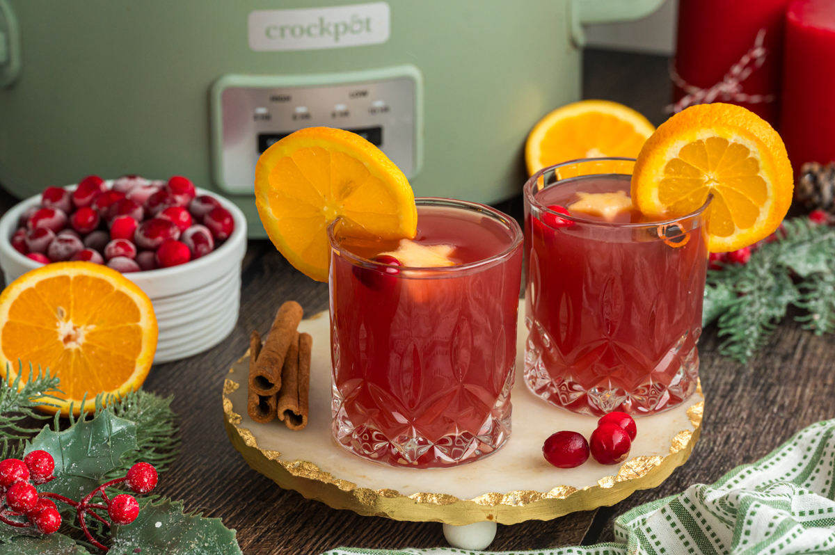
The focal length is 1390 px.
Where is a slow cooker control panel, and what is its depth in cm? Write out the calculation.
Position in the image: (313, 108)
Endpoints: (213, 128), (418, 103)
Size in pixels = √((418 - 213)² + (128 - 103)²) = 207 px
True size ≈ 12.1 cm
Depth = focal length × true size / size in pixels = 1390 × 12.1 / 207 = 81.3 cm
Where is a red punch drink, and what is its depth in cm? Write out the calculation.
Position in the image: (426, 336)
Endpoints: (404, 467), (449, 201)
Size in pixels = √((449 - 404)² + (467 - 201)²) = 270 px
True size ≈ 11.6 cm
Depth = focal length × true size / size in pixels = 1390 × 11.6 / 270 = 59.7 cm
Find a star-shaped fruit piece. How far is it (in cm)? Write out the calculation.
Position in the image: (602, 204)
Endpoints: (568, 205), (631, 204)
Size in pixels = √((631 - 568)² + (205 - 204)²) = 63 px
True size ≈ 2.9 cm
Depth = focal length × true size / size in pixels = 1390 × 2.9 / 63 = 64.0 cm
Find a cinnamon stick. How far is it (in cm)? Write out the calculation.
Position in the image: (296, 384)
Endpoints: (291, 429), (302, 333)
Size in pixels = √((302 - 291)² + (429 - 333)²) = 97 px
True size ≈ 4.5 cm
Depth = focal length × true size / size in pixels = 1390 × 4.5 / 97 = 64.5 cm
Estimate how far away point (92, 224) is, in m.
0.747
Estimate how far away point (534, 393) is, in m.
0.664
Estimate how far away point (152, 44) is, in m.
0.781
